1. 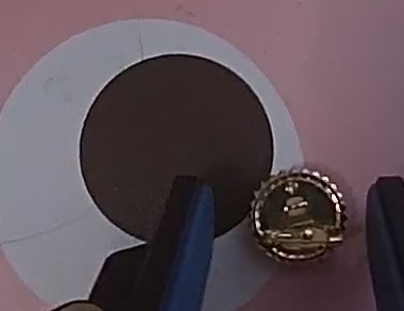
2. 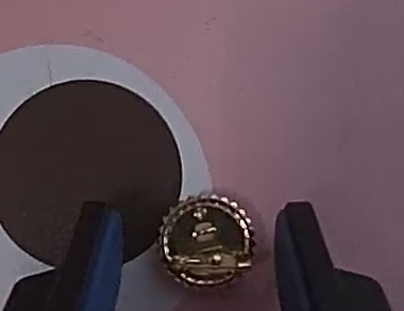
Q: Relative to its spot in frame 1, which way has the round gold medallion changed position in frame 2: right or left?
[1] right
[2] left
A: [2] left
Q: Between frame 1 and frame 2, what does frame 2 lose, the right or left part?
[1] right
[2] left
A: [2] left
